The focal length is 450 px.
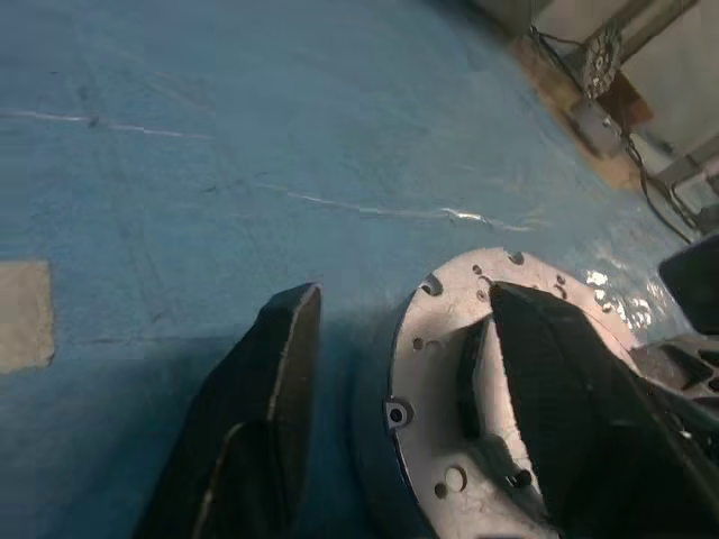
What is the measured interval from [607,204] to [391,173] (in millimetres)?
368

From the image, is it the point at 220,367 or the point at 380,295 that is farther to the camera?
the point at 380,295

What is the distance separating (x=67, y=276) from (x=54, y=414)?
3.2 centimetres

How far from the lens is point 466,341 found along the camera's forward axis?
0.12 meters

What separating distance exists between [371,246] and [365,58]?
17.3 centimetres

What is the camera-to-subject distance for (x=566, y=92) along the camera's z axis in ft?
2.01

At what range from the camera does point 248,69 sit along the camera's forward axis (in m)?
0.20

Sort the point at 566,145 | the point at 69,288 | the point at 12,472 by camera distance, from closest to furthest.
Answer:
the point at 12,472
the point at 69,288
the point at 566,145

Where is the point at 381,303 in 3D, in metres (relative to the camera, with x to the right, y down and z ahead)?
(0.008, 0.012, 0.163)

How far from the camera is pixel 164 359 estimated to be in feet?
0.34

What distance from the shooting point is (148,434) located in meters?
0.09

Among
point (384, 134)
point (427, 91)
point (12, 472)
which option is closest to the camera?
point (12, 472)

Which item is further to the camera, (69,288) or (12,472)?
(69,288)

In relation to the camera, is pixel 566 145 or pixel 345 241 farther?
pixel 566 145

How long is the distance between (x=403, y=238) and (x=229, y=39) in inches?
4.81

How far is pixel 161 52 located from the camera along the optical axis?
0.547 ft

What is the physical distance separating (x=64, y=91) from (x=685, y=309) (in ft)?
0.83

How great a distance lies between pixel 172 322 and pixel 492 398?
3.21 inches

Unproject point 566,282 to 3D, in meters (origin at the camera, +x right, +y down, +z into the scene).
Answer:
(0.073, 0.004, 0.155)

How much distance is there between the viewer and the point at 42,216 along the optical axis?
10.4 centimetres

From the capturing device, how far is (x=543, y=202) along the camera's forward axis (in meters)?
0.35

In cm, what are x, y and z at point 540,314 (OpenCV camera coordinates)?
(3.5, 0.8, 8.5)

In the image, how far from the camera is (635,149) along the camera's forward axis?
0.81 m
